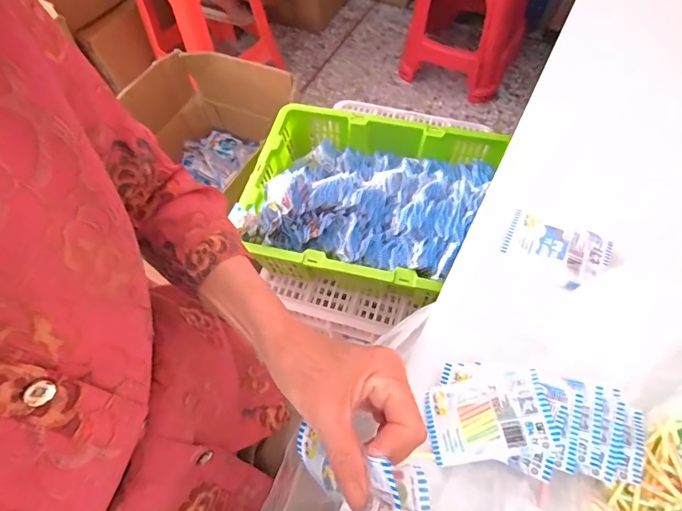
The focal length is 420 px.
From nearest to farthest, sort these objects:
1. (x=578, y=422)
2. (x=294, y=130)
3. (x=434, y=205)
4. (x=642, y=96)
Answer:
(x=578, y=422) < (x=434, y=205) < (x=294, y=130) < (x=642, y=96)

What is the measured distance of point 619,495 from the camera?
0.340 m

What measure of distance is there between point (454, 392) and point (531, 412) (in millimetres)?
64

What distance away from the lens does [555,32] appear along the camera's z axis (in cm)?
168.7

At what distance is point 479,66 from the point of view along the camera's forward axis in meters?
1.384

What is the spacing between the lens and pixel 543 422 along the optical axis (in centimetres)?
33.3

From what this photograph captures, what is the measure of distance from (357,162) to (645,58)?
1.368 meters

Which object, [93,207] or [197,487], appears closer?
[93,207]

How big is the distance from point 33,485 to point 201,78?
1062 millimetres

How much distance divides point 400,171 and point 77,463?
0.673 meters

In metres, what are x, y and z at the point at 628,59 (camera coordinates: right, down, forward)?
(1.094, -0.746, 1.593)

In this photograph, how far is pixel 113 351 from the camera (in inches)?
9.81

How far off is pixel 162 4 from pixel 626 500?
60.08 inches

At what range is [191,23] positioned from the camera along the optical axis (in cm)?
126.2

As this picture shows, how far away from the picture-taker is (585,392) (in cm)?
34.6

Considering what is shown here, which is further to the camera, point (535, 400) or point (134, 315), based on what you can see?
point (535, 400)

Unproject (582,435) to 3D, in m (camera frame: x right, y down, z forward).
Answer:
(0.194, 0.145, 0.336)

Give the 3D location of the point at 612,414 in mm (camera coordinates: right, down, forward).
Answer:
(224, 132, 345)

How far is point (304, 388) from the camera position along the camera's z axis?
0.260 m

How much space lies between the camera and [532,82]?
155.0 cm

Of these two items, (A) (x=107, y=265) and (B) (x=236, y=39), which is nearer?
(A) (x=107, y=265)

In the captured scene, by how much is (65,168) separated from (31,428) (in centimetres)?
13.8

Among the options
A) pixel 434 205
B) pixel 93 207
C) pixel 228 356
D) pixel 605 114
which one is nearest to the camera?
pixel 93 207
